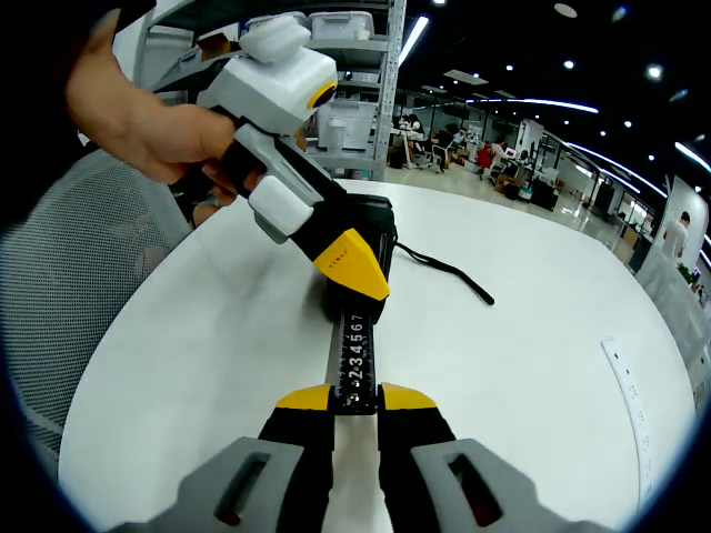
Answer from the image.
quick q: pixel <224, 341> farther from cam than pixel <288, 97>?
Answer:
yes
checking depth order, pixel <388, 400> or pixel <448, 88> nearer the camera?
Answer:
pixel <388, 400>
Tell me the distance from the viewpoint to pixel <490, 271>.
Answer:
~27.2 cm
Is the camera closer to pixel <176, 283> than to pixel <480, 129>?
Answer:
yes
